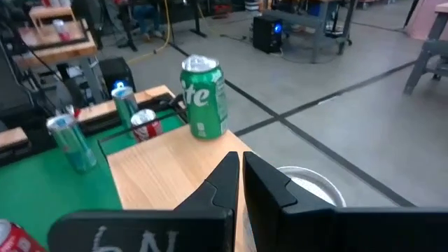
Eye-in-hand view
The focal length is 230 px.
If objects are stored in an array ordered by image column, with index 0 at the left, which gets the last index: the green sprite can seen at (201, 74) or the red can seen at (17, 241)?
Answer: The green sprite can.
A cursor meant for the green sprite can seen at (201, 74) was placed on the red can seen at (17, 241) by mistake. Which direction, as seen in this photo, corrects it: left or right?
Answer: Right.
